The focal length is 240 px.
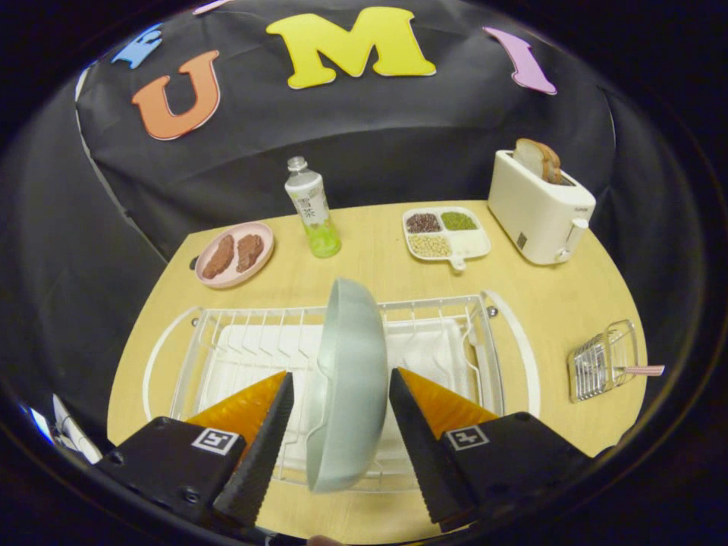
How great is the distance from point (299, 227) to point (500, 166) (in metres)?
0.491

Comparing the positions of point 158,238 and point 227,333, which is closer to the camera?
point 227,333

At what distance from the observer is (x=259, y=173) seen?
1.826ft

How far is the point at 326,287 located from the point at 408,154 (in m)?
0.426

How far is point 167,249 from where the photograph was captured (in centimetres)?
69.7

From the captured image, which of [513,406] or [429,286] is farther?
[429,286]

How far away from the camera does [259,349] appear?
324 mm

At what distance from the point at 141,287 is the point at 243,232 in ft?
1.602

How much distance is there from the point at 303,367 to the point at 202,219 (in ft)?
2.149

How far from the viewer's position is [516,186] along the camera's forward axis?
1.192 feet

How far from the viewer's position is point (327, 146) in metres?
0.516

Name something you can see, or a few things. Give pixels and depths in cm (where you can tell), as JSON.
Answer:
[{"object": "drink bottle", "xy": [313, 208], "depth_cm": 39.5}, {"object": "pale grey-green plate", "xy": [349, 334], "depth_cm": 12.7}, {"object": "white wire dish rack", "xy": [440, 309]}, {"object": "wooden table", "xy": [532, 288], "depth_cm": 37.3}, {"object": "small wire basket", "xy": [596, 362]}]

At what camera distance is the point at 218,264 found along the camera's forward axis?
0.482 meters

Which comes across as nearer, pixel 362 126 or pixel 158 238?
pixel 362 126

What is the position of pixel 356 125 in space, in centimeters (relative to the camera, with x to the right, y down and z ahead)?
(-0.7, -39.9, 47.4)

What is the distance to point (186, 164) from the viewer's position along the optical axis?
19.09 inches

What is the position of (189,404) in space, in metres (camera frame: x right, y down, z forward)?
(-0.273, 0.243, 0.257)

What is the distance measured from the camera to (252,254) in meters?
0.492
